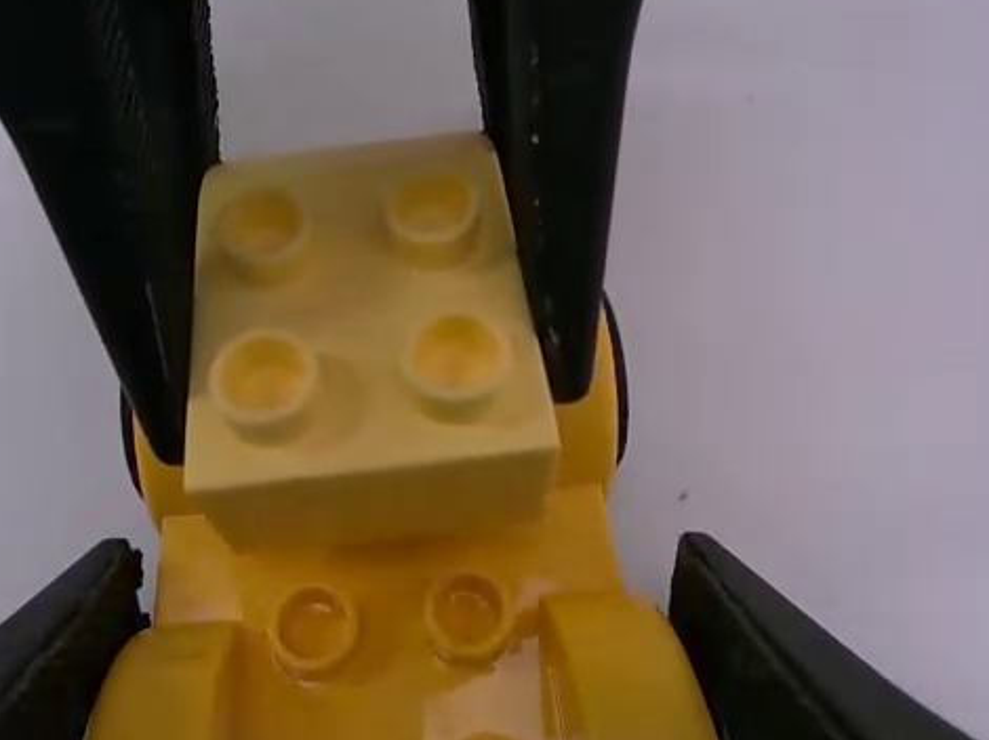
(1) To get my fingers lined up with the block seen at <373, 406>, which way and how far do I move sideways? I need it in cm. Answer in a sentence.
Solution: The side offset from the fingertips to the block seen at <373, 406> works out to 0.4 cm to the left.
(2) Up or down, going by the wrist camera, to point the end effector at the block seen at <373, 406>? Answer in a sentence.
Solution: Pointing the TCP at the block seen at <373, 406> means moving it in the image up.
